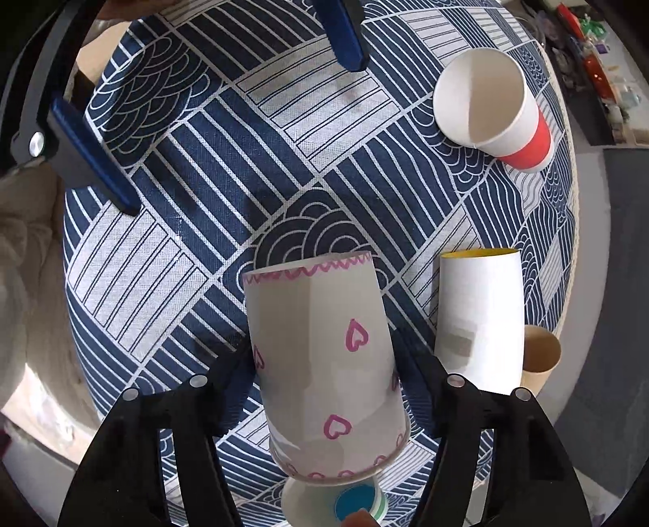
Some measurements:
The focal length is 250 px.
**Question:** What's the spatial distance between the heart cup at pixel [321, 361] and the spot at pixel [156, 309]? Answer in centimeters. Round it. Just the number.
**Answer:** 10

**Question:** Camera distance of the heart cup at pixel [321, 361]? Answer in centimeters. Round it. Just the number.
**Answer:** 8

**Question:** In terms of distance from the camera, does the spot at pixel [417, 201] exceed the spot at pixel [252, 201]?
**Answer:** yes

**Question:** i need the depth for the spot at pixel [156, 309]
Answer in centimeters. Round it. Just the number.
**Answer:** 11

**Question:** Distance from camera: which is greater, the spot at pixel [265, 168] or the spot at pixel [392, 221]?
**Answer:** spot at pixel [392, 221]

